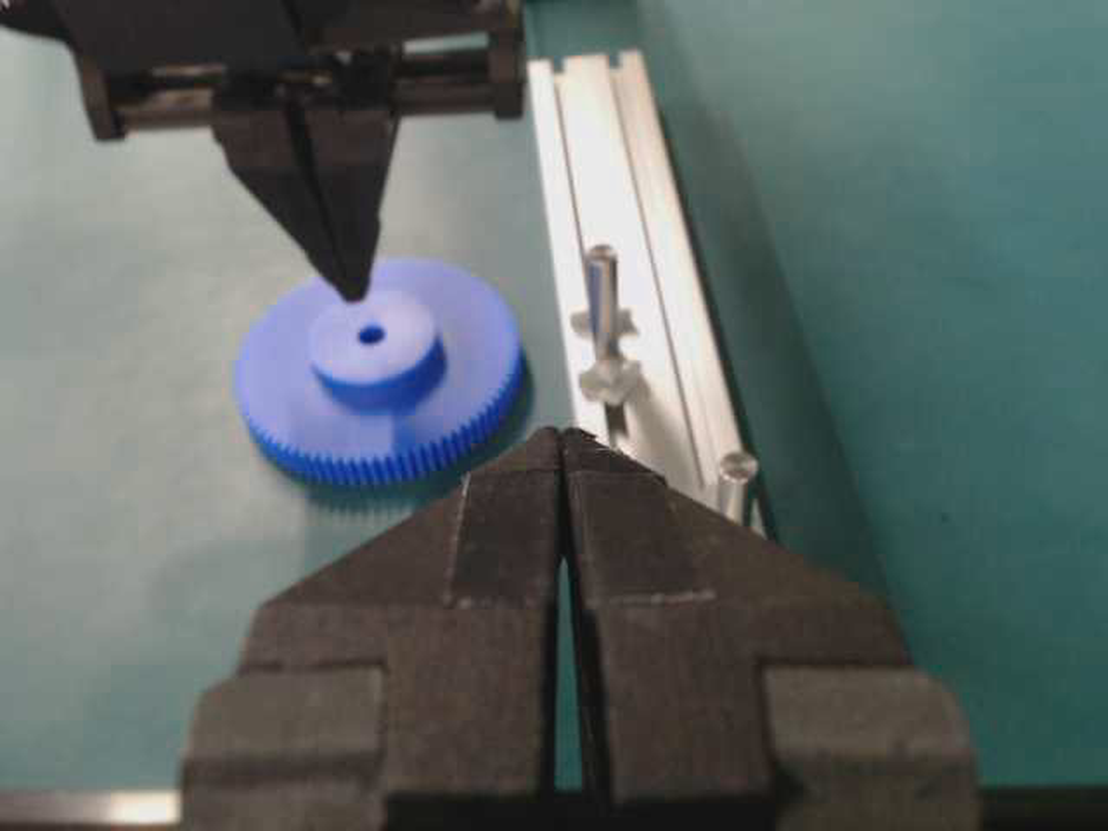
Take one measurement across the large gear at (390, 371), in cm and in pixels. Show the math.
Physical span ~ 12.1 cm
Edges: (241, 411), (518, 338)
Apparent span = sqrt((518 - 241)**2 + (411 - 338)**2) = 286 px
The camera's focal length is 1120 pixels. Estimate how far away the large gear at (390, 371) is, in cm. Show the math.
Depth = focal length * physical span / apparent span = 1120 * 12.1 / 286 = 47.4 cm
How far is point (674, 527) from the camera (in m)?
0.113
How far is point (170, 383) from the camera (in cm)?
50.9
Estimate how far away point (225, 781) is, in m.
0.077
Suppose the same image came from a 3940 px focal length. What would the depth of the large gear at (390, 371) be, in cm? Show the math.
Depth = focal length * physical span / apparent span = 3940 * 12.1 / 286 = 166.7 cm
